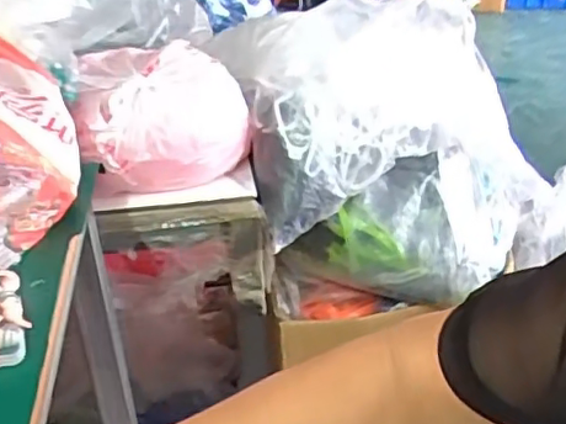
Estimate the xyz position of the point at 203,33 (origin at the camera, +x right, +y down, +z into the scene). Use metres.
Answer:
(-0.119, -0.266, 1.041)

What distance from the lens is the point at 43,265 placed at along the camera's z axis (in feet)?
1.928

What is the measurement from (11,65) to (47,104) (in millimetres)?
50

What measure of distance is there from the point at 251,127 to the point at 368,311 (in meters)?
0.335

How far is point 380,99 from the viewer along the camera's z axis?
1080 millimetres

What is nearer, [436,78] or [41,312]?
[41,312]

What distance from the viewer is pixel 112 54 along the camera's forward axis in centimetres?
89.4

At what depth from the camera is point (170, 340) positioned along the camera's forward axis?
132.4cm

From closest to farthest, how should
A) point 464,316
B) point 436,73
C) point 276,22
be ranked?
point 464,316 < point 276,22 < point 436,73

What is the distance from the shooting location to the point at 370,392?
390mm

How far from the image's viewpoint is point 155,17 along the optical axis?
1029 millimetres

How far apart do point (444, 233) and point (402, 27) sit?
33.7 centimetres

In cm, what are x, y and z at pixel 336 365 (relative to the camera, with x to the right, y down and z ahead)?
(3.2, 9.1, 40.3)

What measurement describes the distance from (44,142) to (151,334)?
73.1cm

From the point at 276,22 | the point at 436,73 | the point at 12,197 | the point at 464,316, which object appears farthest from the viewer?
the point at 436,73

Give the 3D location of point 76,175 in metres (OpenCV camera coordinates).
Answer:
(-0.195, -0.034, 0.659)

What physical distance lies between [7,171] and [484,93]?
101.6 cm

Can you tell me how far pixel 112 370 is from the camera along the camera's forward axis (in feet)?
3.002

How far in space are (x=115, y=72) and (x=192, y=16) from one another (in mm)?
272

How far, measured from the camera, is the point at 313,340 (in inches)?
36.92

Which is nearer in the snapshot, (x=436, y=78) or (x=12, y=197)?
(x=12, y=197)

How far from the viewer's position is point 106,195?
82.9 centimetres

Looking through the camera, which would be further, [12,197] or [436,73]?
[436,73]
